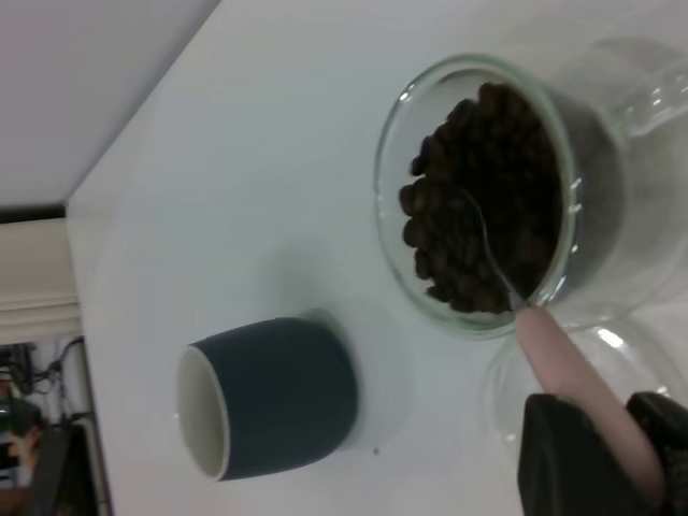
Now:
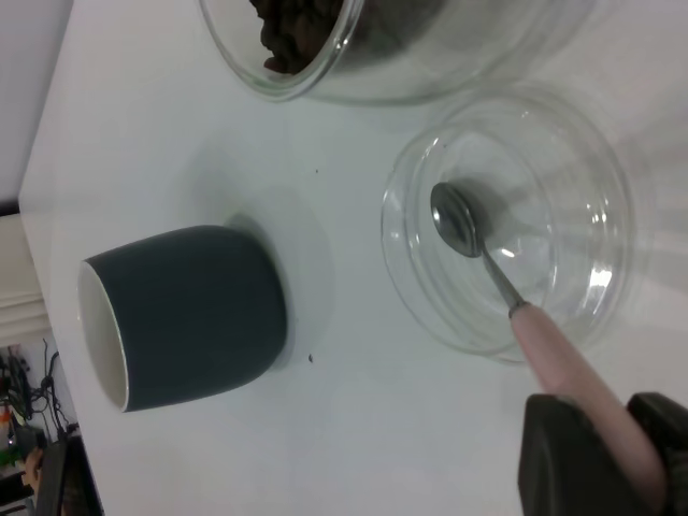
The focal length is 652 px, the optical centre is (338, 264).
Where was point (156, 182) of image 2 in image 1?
[235, 251]
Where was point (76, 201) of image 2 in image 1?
[138, 233]
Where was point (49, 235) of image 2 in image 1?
[98, 251]
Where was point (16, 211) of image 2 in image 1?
[62, 215]
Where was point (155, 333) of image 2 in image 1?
[254, 425]
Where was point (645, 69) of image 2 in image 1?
out of view
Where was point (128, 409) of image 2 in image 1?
[222, 479]
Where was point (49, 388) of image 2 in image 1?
[58, 373]
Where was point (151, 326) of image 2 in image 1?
[252, 419]
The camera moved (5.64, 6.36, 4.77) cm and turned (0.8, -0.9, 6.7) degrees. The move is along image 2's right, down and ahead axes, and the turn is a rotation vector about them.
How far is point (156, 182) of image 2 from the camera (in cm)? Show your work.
In image 1: (235, 251)
Lens distortion: small
With the camera's turn undone = (235, 251) rotated by (-0.8, 0.9, -6.7) degrees = (245, 272)
Disparity in y = 272 - 182 = 90 px
Pixels from centre = 272 - 264 = 8 px
Depth = (focal length × move down - pixels from centre × move ahead) / disparity = (652 × 6.36 - 8 × 4.77) / 90 = (4146.72 - 38.16) / 90 = 4108.56 / 90 = 45.7 cm
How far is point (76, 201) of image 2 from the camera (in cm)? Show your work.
In image 1: (138, 233)
Lens distortion: small
With the camera's turn undone = (138, 233) rotated by (-0.8, 0.9, -6.7) degrees = (147, 265)
Disparity in x = 147 - 76 = 71 px
Pixels from centre = 147 - 338 = -191 px
Depth = (focal length × move right - pixels from centre × move ahead) / disparity = (652 × 5.64 - (-191) × 4.77) / 71 = (3677.28 - (-911.07)) / 71 = 4588.35 / 71 = 64.6 cm
